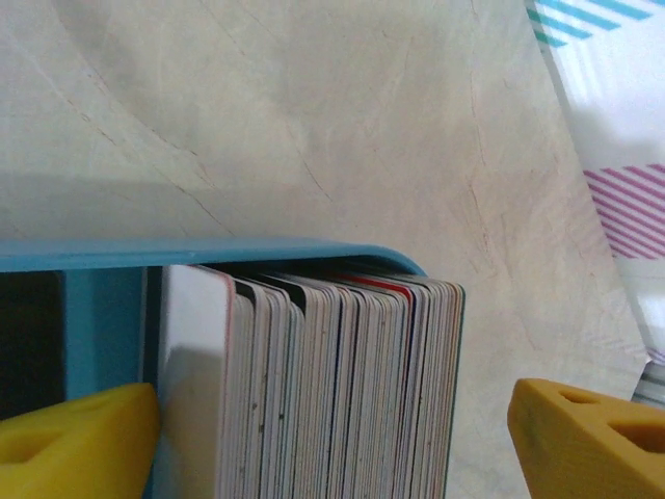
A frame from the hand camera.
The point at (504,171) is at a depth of 215 mm.
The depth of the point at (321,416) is 86 mm.
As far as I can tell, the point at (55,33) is 101 mm from the camera.
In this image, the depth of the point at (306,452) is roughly 85 mm.
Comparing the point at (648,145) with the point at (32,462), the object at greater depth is the point at (648,145).
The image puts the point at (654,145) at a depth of 239 mm.
